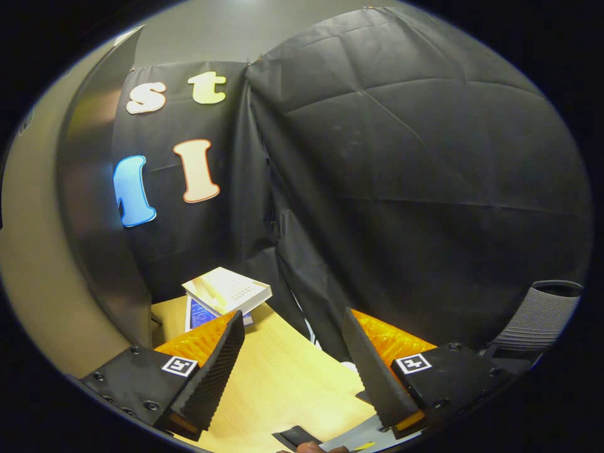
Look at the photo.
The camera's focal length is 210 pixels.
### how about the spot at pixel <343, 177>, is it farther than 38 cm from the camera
yes

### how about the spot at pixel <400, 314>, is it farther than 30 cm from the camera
yes

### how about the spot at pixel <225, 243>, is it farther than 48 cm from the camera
yes

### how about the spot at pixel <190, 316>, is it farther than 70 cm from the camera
no

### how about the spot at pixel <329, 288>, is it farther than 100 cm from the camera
no

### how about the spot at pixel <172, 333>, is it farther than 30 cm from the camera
yes

